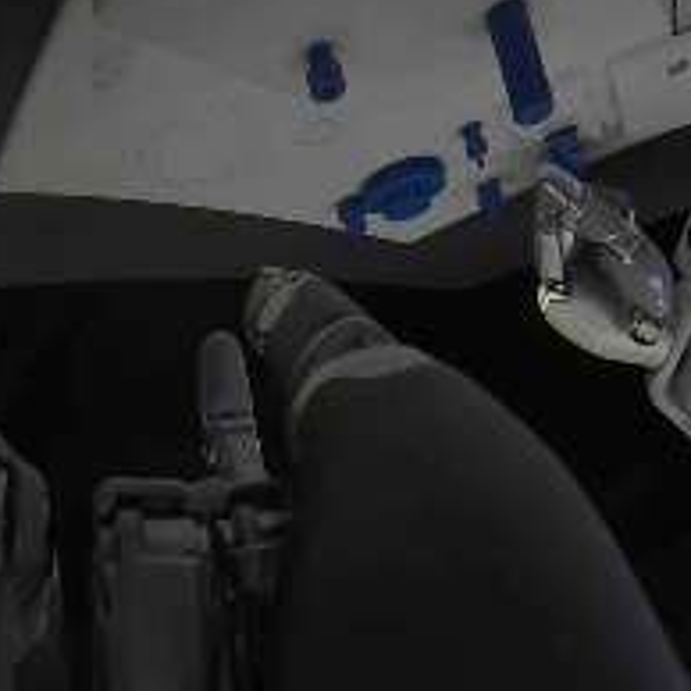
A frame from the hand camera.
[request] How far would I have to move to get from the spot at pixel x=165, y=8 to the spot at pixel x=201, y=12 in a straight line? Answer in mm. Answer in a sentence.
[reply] The vector from the spot at pixel x=165, y=8 to the spot at pixel x=201, y=12 has a length of 11 mm.
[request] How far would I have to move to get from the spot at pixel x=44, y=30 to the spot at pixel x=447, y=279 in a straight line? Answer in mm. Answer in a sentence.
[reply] The vector from the spot at pixel x=44, y=30 to the spot at pixel x=447, y=279 has a length of 649 mm.
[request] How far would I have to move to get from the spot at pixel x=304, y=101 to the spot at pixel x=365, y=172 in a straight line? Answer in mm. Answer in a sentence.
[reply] The vector from the spot at pixel x=304, y=101 to the spot at pixel x=365, y=172 has a length of 97 mm.
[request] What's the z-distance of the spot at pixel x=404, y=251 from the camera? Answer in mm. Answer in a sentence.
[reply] In this image, the depth of the spot at pixel x=404, y=251 is roughly 533 mm.
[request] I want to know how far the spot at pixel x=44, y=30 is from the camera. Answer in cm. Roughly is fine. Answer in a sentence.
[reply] The camera sees the spot at pixel x=44, y=30 at a depth of 14 cm.
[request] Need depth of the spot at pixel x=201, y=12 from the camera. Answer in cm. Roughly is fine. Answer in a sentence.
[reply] The estimated depth of the spot at pixel x=201, y=12 from the camera is 13 cm.
